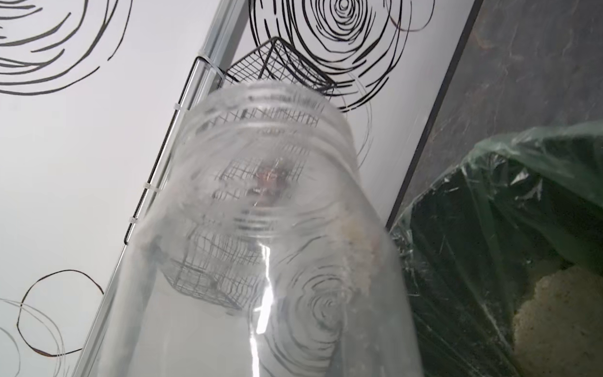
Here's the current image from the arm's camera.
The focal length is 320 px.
- distance from camera to the point at (94, 359)?
- 0.361 metres
- distance from camera to the point at (78, 239)?
- 0.376 metres
- distance from camera to the point at (441, 33)?
- 0.687 metres
- distance from camera to the point at (435, 151)?
- 0.635 metres
- distance from camera to the point at (351, 111)?
- 0.602 metres
- distance from camera to the point at (510, 300)?
- 0.278 metres
- What is the distance between the point at (510, 300) and the point at (94, 359), measured point to point?
- 0.450 metres
